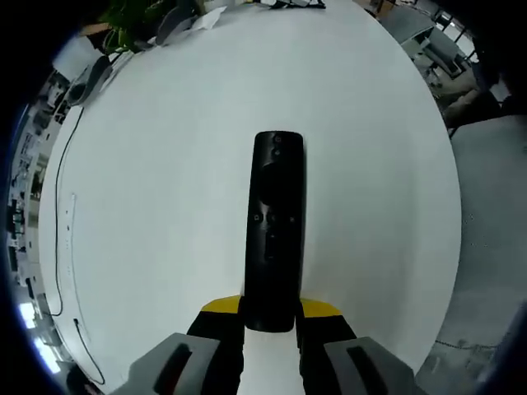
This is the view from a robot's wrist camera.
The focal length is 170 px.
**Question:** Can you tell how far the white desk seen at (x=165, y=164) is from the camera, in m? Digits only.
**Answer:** 0.139

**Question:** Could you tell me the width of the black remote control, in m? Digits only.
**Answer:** 0.037

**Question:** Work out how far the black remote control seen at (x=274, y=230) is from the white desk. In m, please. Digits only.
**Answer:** 0.122

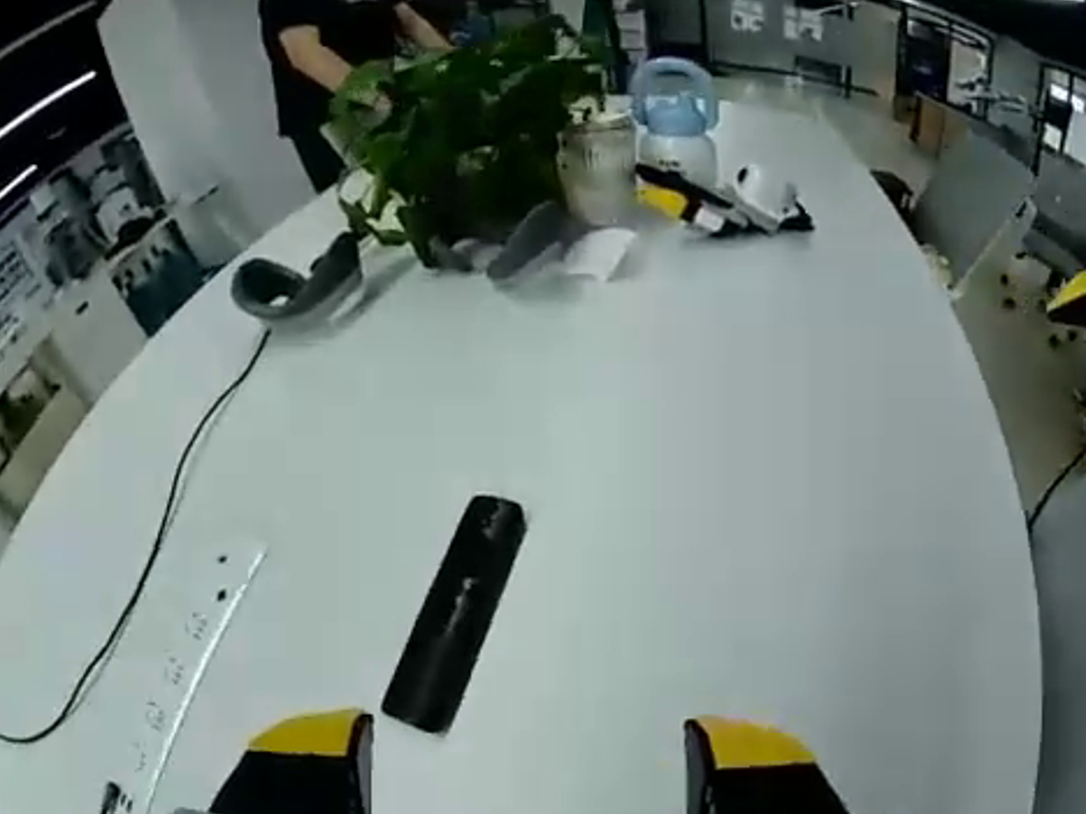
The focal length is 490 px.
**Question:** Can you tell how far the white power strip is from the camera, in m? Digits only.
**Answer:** 0.287

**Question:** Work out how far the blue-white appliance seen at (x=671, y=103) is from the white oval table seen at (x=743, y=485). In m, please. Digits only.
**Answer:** 0.514

